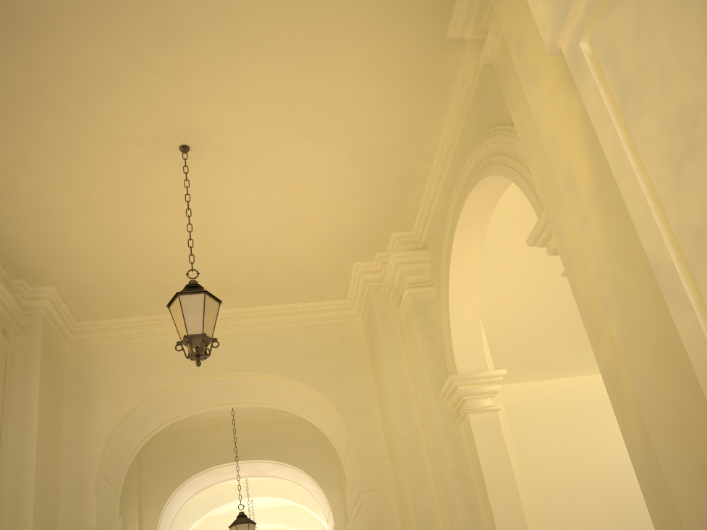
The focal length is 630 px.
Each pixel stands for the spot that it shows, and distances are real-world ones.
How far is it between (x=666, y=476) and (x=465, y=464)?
457cm

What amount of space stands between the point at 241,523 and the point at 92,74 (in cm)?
768

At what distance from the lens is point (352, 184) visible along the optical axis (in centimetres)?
783

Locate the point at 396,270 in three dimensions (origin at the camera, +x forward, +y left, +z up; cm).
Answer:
(859, -57, -8)

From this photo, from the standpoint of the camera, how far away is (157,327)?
9524 mm

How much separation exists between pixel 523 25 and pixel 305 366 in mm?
6462

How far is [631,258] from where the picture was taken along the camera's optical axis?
9.81 ft

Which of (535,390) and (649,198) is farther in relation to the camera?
(535,390)

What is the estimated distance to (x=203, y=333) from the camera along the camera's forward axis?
5.62 meters

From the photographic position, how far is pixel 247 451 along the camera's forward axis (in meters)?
13.2

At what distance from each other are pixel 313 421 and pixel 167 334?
277cm

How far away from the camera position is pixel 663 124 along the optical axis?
6.78ft

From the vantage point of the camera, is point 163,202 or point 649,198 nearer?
point 649,198

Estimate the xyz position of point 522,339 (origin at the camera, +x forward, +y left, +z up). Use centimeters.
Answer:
(1266, -339, -150)

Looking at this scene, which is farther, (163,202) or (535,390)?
(535,390)

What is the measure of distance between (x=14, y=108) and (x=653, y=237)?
5965 mm

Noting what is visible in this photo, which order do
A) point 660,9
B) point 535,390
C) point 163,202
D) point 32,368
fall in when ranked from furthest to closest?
point 535,390 → point 32,368 → point 163,202 → point 660,9

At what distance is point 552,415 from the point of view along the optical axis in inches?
565

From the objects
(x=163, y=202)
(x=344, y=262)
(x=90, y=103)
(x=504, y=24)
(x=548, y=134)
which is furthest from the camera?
(x=344, y=262)

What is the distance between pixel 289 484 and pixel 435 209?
40.8 ft

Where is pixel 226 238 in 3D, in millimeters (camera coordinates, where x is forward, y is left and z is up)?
(8297, 1624, 324)

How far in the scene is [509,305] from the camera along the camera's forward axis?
11313mm

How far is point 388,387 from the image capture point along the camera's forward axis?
8415mm
